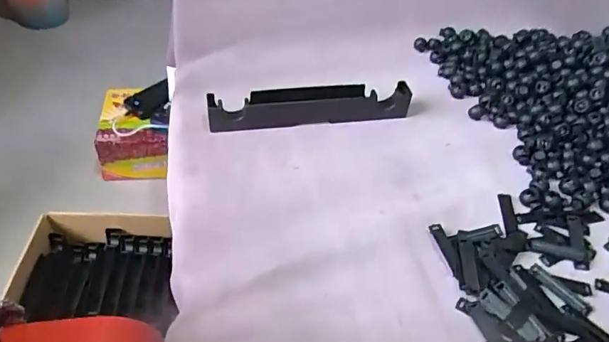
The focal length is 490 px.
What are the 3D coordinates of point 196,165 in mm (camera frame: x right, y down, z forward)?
(-96, -5, 432)

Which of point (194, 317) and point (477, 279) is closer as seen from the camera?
point (194, 317)

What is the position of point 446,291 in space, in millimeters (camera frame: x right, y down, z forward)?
(101, 86, 355)

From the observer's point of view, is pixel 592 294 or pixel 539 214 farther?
pixel 539 214

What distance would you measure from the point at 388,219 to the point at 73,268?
2.057 feet

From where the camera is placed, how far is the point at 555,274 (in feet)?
1.234

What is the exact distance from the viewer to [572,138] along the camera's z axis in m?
0.471

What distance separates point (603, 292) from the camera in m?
0.365

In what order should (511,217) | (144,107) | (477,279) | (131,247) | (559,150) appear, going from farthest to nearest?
1. (144,107)
2. (131,247)
3. (559,150)
4. (511,217)
5. (477,279)

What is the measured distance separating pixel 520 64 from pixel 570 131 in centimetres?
10.3

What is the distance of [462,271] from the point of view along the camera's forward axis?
0.363 metres

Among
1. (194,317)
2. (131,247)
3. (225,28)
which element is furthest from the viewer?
(131,247)

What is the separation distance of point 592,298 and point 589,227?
0.238 ft

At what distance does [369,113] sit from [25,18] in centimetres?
155.6

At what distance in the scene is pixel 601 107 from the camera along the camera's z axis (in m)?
0.475

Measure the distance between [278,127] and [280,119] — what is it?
1.0 centimetres

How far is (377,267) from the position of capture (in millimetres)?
368

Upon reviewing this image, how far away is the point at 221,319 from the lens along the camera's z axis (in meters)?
0.318

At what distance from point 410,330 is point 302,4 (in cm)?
43.3

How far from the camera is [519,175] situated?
448 millimetres

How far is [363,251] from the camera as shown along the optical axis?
0.377 m

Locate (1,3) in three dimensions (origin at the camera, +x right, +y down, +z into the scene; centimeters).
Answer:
(-98.7, -54.5, 157.9)

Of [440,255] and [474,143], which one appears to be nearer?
[440,255]
